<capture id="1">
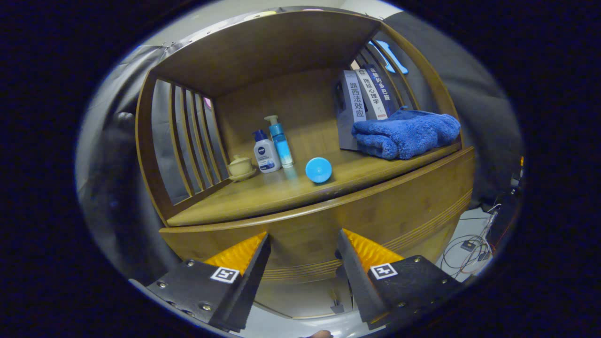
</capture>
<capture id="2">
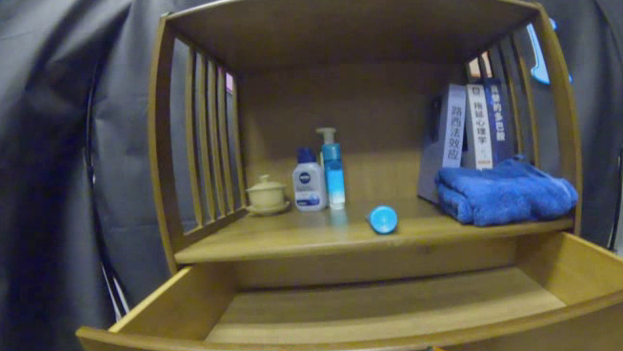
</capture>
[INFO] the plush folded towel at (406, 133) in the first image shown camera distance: 16.6 cm
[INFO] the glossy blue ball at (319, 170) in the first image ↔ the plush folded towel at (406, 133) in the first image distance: 13.3 cm
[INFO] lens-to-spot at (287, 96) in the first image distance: 46.9 cm
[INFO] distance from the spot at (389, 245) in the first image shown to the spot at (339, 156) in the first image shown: 26.4 cm
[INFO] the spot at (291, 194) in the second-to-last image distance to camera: 17.7 cm
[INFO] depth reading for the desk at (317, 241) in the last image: 36.0 cm
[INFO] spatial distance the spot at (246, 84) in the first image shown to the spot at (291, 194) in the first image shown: 52.0 cm
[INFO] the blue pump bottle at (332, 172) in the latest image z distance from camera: 63.6 cm
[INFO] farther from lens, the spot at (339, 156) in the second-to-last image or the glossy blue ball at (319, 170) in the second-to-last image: the spot at (339, 156) in the second-to-last image
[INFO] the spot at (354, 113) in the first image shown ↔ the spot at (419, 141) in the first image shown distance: 21.0 cm
